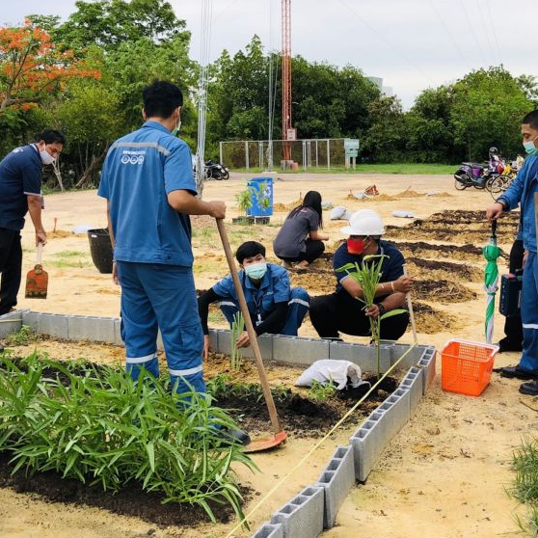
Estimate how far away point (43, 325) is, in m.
6.035
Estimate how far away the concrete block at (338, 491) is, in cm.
316.8
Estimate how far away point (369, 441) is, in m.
3.551
